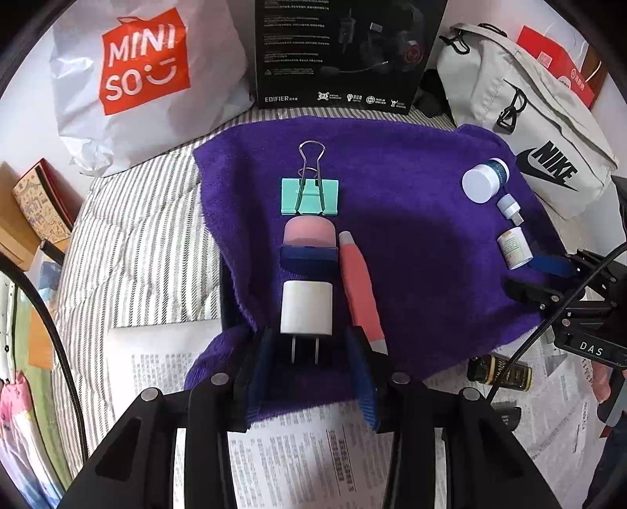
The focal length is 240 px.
Between the pink-and-blue eraser @ x=309, y=243 and the spot at pixel x=371, y=353, the object deeper in the scene is the pink-and-blue eraser @ x=309, y=243.
The distance from the camera to the spot at pixel x=154, y=345 is 13.1 cm.
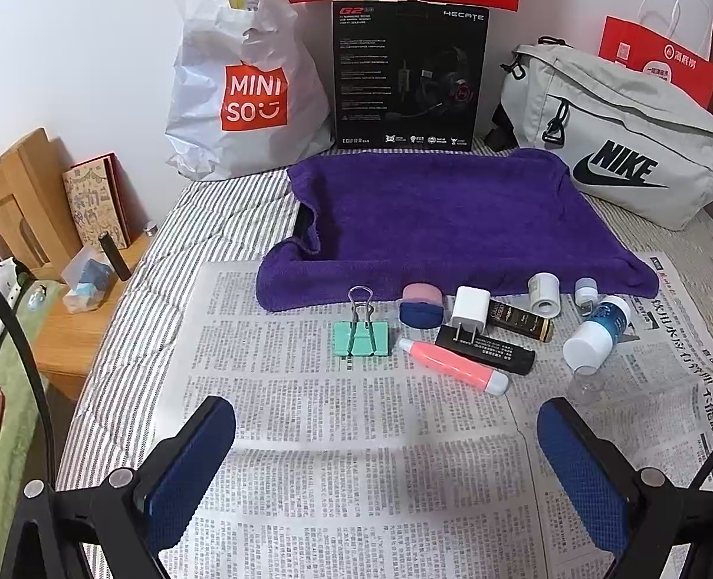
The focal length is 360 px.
Between the purple towel @ x=446, y=217 and the spot at pixel x=582, y=542, the object deeper in the scene is the purple towel @ x=446, y=217.
The distance from the camera to the spot at pixel x=215, y=489 is 20.3 cm.
